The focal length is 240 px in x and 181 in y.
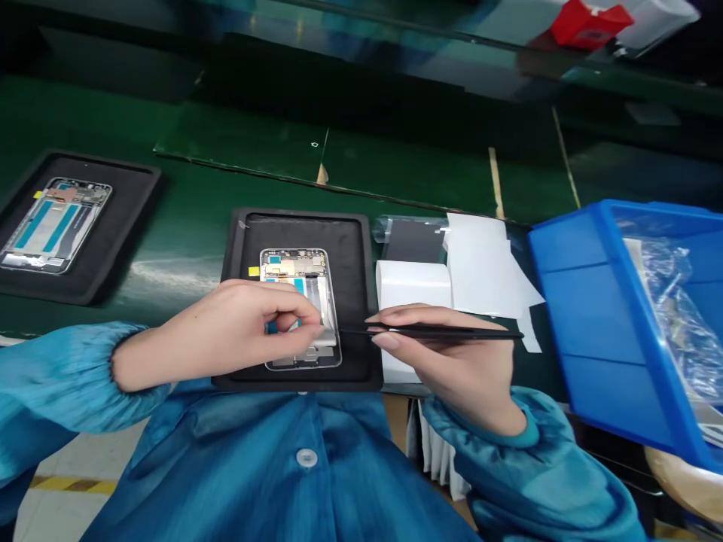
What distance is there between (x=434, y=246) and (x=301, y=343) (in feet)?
0.939

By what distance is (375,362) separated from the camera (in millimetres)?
254

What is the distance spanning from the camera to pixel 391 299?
34.4 cm

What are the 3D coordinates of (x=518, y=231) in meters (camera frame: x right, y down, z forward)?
(0.233, -0.084, 0.480)

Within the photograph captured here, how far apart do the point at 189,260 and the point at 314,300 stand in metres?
0.175

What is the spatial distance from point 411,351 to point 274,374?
128 millimetres

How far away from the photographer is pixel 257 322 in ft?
0.451

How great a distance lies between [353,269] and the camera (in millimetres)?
282

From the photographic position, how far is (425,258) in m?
0.383

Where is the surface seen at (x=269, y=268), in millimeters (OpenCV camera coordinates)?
(-96, -3, 241)

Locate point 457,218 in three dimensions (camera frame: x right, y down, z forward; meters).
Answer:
(0.138, -0.107, 0.435)

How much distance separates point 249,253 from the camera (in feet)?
0.797

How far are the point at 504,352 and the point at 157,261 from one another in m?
0.354

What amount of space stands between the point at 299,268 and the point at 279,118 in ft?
1.194

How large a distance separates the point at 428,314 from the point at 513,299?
0.946 ft

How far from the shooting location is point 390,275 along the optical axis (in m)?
0.351

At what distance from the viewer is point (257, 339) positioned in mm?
138

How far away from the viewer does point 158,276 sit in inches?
9.14
